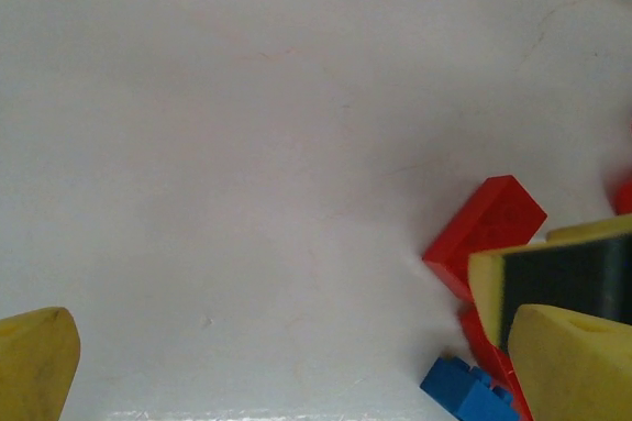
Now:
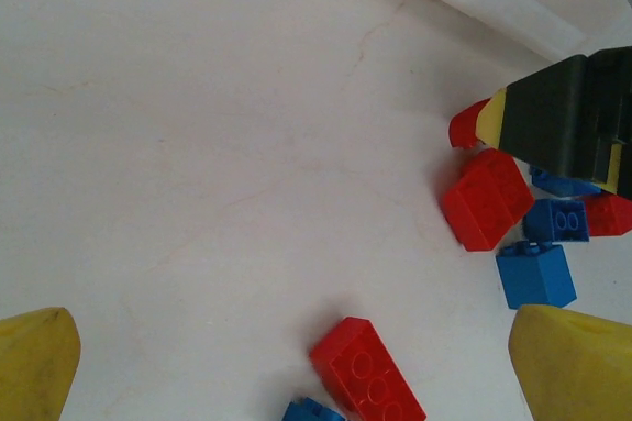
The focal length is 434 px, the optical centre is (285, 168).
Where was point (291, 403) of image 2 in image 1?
[440, 359]
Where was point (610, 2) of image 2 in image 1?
out of view
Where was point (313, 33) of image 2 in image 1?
[493, 11]
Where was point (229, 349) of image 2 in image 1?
[388, 297]
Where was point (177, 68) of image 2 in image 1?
[364, 41]
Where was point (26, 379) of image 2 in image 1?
on the gripper
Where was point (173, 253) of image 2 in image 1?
[348, 205]
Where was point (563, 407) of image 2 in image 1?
on the gripper
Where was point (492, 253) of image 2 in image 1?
out of view
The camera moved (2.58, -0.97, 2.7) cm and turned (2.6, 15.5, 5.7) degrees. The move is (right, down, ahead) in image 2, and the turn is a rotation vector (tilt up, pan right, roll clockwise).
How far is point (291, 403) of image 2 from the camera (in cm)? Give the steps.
Same point in image 1: (440, 359)
Lens distortion: small
With the camera's turn undone = (440, 359) rotated by (-2.6, -15.5, -5.7) degrees = (336, 360)
Shift in x = 336 - 291 = 45 px
Pixels from centre = 336 - 285 = 51 px
Depth = (focal length * move right - pixels from centre * move ahead) / shift = (434 * 2.58 - 51 * 2.7) / 45 = (1119.72 - 137.7) / 45 = 982.02 / 45 = 21.8 cm
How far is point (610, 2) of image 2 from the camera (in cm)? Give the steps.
Same point in image 1: out of view, so can't triangulate
Depth by eye: about 33.3 cm
